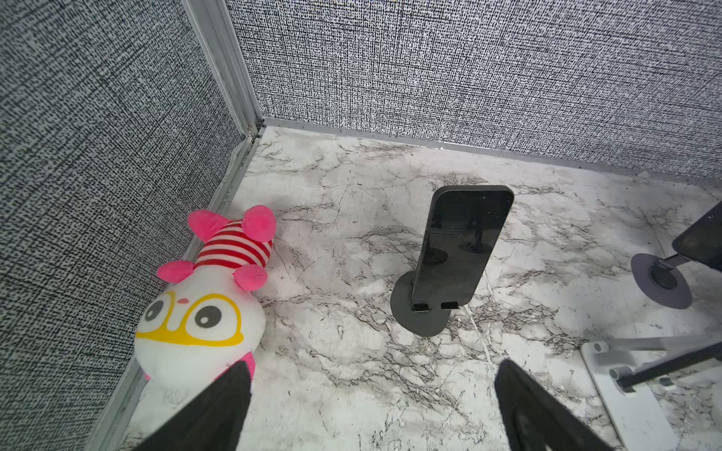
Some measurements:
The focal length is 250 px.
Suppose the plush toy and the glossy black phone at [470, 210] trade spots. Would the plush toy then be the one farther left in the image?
no

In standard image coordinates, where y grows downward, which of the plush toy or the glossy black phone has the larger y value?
the plush toy

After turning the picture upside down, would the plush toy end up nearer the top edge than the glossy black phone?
yes

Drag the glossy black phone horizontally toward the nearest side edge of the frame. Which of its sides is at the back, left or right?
left

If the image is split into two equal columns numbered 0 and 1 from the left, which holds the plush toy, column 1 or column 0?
column 0

